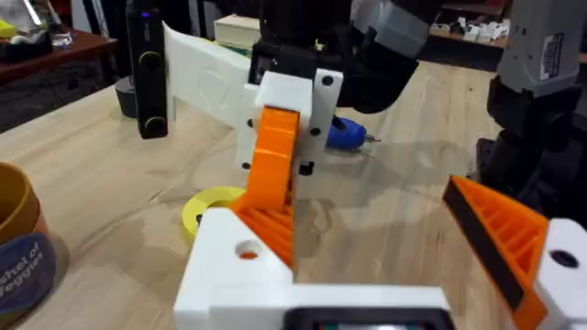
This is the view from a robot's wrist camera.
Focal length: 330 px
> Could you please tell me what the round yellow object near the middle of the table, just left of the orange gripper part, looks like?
It looks like a yellow ring, similar to a roll of tape.
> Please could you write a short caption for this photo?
Robot arms with white and orange gripper parts work over a light wooden table scattered with small items.
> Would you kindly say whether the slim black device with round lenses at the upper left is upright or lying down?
It is standing upright.
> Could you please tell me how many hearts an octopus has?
An octopus has three hearts.
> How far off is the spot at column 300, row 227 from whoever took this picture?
roughly 39.1 cm
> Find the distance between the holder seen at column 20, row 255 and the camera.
roughly 26.9 cm
